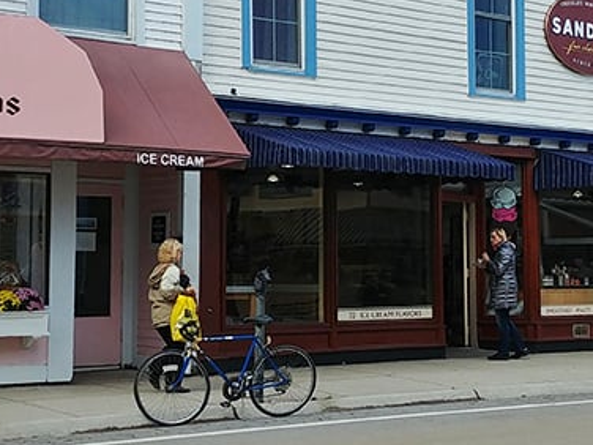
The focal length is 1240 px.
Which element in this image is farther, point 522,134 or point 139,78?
point 522,134

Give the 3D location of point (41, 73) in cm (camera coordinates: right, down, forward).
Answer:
(-251, -147, 1227)

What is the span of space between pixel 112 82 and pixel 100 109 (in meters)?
0.82

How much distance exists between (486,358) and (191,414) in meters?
6.50

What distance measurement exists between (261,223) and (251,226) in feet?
0.46

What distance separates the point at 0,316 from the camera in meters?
13.0

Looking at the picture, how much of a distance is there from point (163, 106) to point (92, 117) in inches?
44.0

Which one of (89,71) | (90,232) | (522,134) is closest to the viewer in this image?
(89,71)

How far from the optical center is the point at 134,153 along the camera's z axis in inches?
492

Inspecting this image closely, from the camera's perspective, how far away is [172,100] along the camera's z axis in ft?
43.9

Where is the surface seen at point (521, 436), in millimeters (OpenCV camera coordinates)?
(1884, 1790, 10424)

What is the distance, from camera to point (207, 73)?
48.4 feet

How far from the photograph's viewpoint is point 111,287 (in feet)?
48.9

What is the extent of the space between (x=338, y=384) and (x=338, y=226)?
295 centimetres

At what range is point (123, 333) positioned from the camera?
15.0 m

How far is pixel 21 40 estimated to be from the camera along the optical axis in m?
12.3

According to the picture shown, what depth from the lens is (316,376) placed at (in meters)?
12.8

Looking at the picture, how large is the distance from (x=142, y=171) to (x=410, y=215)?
12.3 ft

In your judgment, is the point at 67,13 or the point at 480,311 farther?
the point at 480,311

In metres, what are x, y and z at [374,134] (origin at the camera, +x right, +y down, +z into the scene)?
(1.02, -1.14, 16.13)

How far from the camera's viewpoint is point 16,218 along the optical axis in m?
13.6

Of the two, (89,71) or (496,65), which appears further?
(496,65)

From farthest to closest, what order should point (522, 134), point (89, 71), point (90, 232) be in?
1. point (522, 134)
2. point (90, 232)
3. point (89, 71)
